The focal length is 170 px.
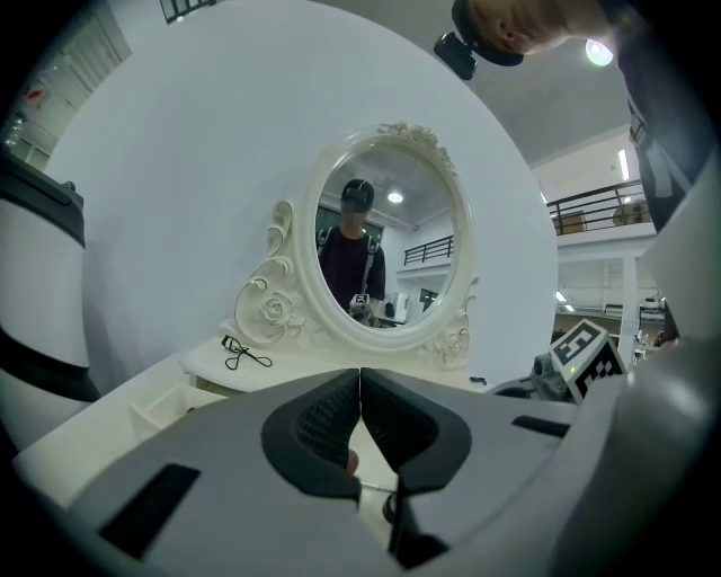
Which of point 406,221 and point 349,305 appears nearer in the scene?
point 349,305

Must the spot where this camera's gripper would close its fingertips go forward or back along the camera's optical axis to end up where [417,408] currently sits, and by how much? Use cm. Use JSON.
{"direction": "back", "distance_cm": 5.4}

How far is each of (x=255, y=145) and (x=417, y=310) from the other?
2.116 feet

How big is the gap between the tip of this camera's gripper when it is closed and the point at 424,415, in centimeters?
6.0

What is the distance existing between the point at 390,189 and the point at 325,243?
279 mm

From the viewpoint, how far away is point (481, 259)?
1.765 feet

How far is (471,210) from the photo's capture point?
51.1 cm

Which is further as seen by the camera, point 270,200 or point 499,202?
point 499,202

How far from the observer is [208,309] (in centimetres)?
31.7

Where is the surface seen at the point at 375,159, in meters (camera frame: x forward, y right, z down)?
(0.446, 0.048, -0.387)

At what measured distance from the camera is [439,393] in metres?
0.063

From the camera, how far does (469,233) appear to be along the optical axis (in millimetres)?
511

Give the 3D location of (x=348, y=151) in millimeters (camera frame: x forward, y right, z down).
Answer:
(381, -30, -359)

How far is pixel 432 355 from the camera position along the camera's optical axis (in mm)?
468

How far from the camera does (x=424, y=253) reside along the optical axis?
521 millimetres

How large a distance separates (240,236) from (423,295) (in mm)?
516

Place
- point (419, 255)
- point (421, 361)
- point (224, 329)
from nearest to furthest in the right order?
1. point (224, 329)
2. point (421, 361)
3. point (419, 255)

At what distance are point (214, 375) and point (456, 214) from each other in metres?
0.750

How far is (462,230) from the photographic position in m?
0.519

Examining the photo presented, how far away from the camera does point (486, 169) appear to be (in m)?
0.574

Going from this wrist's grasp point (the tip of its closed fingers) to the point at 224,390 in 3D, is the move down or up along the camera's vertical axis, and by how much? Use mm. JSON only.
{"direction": "down", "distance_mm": 106}

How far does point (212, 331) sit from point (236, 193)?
33.2 cm

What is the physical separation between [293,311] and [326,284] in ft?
0.299

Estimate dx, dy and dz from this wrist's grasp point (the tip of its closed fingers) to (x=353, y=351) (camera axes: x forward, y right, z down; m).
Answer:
(0.279, -0.024, 0.098)

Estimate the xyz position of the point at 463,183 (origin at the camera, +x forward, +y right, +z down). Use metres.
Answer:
(0.508, 0.376, -0.378)

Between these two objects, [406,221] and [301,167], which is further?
[406,221]

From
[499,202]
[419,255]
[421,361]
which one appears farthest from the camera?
[499,202]
